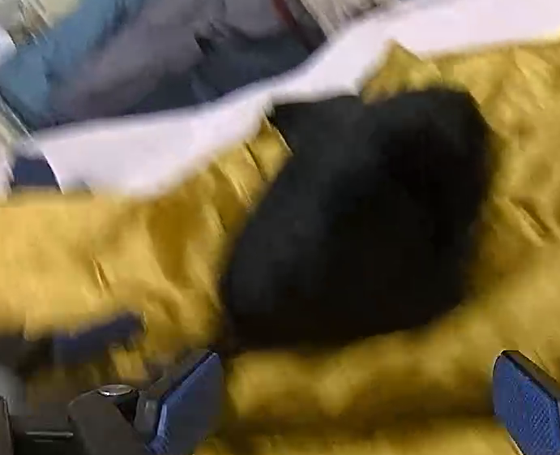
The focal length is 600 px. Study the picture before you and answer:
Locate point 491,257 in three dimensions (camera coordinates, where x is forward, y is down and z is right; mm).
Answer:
(220, 12, 80)

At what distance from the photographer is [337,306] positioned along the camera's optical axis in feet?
0.75

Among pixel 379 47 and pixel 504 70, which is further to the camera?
pixel 379 47

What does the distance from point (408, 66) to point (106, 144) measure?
0.53m

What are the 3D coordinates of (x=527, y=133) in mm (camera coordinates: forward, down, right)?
(255, -43, 112)

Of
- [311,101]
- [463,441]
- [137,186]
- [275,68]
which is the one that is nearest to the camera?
[463,441]

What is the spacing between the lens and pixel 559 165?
0.23 meters

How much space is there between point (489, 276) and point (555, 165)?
5.6cm

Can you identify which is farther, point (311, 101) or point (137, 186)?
point (137, 186)

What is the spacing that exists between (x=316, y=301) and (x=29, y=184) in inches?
20.84

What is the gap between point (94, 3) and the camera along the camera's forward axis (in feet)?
6.26

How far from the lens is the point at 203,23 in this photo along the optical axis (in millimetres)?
1107

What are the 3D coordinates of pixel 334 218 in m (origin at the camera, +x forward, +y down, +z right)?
(0.222, -0.003, 0.020)

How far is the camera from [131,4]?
188.0cm

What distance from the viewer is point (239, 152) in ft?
1.56

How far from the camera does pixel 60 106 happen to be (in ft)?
5.09

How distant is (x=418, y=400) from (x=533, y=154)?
4.49 inches

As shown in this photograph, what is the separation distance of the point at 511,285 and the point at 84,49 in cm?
181.8

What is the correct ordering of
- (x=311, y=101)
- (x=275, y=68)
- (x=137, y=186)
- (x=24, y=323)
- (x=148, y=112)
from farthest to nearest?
(x=148, y=112)
(x=275, y=68)
(x=137, y=186)
(x=311, y=101)
(x=24, y=323)

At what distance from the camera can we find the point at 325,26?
0.83 m

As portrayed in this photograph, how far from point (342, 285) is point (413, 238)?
0.104 feet

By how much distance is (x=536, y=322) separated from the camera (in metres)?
0.19

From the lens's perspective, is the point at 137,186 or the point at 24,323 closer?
the point at 24,323
